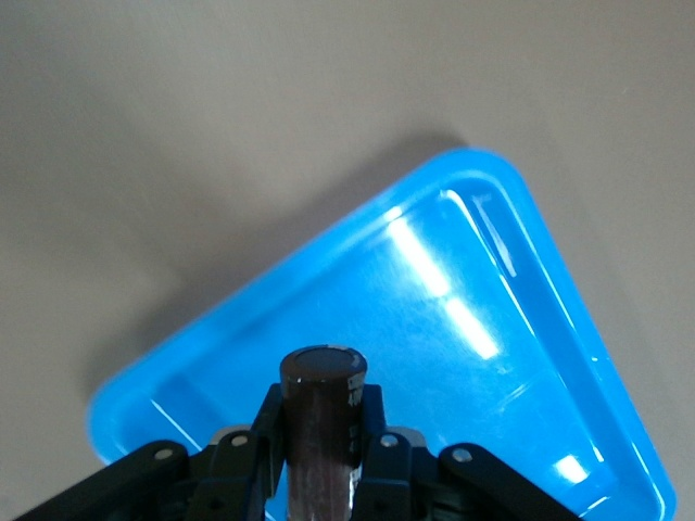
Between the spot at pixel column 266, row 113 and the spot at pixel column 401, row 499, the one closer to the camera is the spot at pixel column 401, row 499.
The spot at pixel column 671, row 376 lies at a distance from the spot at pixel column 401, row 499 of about 31.0 centimetres.
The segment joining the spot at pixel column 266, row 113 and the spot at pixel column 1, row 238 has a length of 14.6 centimetres.
